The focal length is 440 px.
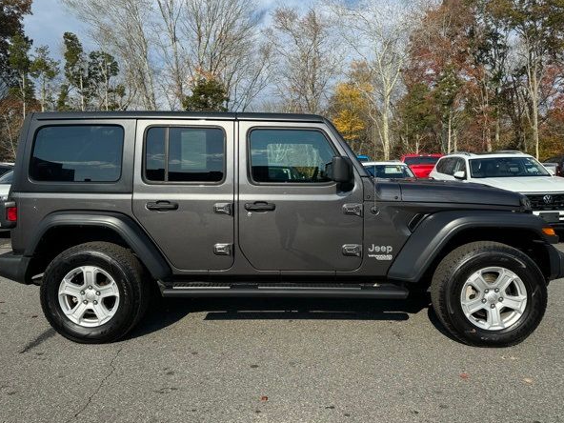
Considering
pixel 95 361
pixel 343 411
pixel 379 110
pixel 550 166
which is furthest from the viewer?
pixel 379 110

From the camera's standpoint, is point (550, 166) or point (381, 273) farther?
point (550, 166)

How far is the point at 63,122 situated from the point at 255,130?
172cm

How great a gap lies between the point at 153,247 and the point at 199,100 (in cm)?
2104

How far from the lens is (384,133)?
3509cm

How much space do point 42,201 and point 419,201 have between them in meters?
3.26

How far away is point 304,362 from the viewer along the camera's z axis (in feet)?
11.3

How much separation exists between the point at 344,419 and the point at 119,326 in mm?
2079

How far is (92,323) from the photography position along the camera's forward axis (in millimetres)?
3792

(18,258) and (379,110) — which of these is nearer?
(18,258)

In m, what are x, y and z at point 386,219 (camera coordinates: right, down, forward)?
(0.90, 0.07, 3.75)

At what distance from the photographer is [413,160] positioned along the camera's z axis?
69.7ft

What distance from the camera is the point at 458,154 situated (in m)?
10.8

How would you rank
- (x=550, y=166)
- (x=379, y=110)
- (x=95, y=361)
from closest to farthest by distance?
(x=95, y=361) → (x=550, y=166) → (x=379, y=110)

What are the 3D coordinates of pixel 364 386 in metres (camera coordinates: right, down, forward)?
(0.58, 1.22, 3.07)

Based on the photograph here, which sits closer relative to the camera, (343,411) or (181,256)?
(343,411)

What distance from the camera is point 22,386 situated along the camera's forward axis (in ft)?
10.1

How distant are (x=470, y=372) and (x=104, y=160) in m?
3.45

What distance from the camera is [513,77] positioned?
108 feet

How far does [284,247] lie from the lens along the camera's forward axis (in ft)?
12.4

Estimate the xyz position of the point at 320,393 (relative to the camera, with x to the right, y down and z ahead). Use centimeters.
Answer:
(26, 123, 297)

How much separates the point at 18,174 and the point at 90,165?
640 mm

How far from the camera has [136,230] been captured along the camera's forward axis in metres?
3.75
